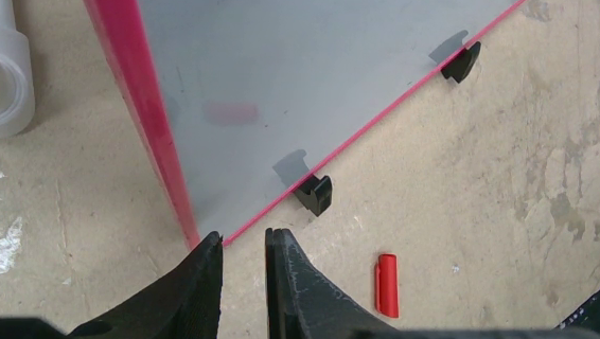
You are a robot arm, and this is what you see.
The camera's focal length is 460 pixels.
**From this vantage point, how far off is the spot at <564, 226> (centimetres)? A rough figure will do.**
~40 centimetres.

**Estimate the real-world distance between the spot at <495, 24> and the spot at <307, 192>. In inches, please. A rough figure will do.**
~9 inches.

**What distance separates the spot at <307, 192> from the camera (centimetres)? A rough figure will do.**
~27 centimetres.

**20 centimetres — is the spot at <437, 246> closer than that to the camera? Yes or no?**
No.

